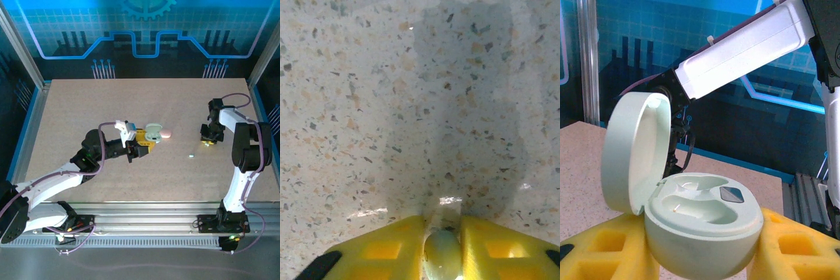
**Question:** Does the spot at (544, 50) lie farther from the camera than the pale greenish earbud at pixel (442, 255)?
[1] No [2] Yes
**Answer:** 1

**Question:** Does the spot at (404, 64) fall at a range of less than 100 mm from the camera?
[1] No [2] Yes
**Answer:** 2

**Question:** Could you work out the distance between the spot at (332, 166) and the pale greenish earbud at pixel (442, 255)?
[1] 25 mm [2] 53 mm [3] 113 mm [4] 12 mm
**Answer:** 2

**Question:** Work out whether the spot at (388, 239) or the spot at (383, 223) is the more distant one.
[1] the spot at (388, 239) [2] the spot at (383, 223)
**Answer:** 2

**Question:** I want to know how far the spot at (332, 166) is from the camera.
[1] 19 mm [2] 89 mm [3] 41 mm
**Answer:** 2

